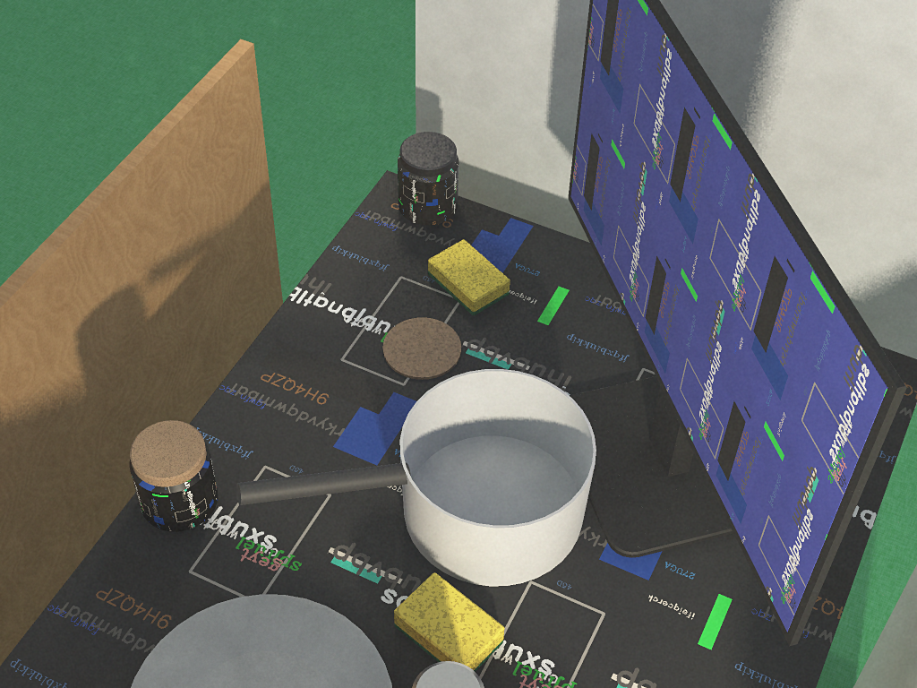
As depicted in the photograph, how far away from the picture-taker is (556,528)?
138.8cm

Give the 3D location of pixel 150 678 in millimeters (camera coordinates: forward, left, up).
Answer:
(1347, 298, -324)

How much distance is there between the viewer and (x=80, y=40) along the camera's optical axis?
11.178 feet

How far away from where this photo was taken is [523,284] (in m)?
1.72

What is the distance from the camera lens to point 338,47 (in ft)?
11.19

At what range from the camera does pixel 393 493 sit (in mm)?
1514

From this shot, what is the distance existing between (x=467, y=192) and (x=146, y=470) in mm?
730

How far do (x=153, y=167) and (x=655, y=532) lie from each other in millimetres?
744

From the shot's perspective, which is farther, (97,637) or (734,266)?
(97,637)

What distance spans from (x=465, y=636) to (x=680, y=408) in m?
0.32

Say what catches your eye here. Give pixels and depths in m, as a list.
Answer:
- jar [173,476]: 1.404 m
- monitor [716,327]: 1.272 m

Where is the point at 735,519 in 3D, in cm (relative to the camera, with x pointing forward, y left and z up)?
(132.5, -26.4, -16.7)

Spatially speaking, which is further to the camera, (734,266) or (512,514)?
(512,514)

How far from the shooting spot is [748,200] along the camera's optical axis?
1.15m

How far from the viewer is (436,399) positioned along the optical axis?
1.48 m

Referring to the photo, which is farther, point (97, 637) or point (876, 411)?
point (97, 637)

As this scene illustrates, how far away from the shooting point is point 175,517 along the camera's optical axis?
144.9 cm

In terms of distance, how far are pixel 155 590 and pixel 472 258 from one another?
560 millimetres
